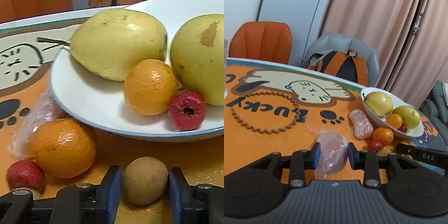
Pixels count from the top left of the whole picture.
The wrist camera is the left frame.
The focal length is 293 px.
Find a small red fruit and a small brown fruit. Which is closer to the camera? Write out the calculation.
Small red fruit: at (187, 110), depth ≈ 18.4 cm
Small brown fruit: at (144, 185), depth ≈ 14.1 cm
Comparison: 14.1 < 18.4
Answer: small brown fruit
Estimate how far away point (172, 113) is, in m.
0.185
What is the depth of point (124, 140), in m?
0.205
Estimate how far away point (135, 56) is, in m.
0.217
